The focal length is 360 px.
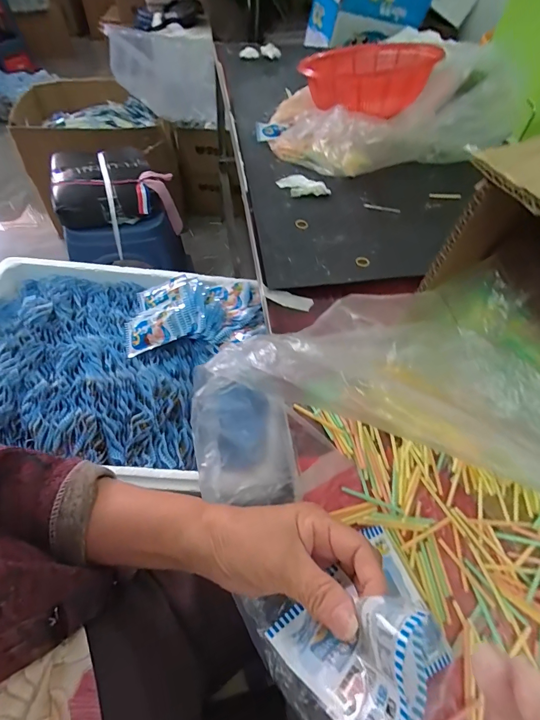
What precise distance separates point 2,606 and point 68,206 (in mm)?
935

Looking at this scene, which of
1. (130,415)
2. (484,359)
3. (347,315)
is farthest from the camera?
(130,415)

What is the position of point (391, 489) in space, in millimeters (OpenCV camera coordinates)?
(122, 130, 362)

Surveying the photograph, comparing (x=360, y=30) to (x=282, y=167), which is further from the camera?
(x=360, y=30)

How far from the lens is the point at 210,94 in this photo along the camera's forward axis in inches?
51.08

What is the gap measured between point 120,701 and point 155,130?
1.437 meters

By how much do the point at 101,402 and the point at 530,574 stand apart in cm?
57.1

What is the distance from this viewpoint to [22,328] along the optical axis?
64.6cm

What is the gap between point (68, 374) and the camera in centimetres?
60.7

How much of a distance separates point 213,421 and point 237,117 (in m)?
0.805

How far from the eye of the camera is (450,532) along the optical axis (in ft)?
1.132

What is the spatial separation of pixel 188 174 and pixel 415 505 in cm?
146.7

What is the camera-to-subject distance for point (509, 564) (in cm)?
32.9

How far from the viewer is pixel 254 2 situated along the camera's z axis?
2075 millimetres

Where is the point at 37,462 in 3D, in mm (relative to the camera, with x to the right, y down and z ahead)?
(-188, 83, 292)

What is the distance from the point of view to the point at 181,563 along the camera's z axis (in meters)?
0.264

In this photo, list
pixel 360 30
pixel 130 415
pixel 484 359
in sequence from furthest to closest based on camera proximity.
pixel 360 30
pixel 130 415
pixel 484 359

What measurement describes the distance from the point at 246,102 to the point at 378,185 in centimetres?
42.0

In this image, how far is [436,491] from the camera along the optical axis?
367 millimetres

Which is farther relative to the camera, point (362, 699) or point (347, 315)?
point (347, 315)

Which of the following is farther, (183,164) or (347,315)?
(183,164)

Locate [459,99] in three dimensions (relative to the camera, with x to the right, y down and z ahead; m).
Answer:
(0.367, -0.506, 0.700)

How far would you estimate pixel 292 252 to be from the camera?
0.567m
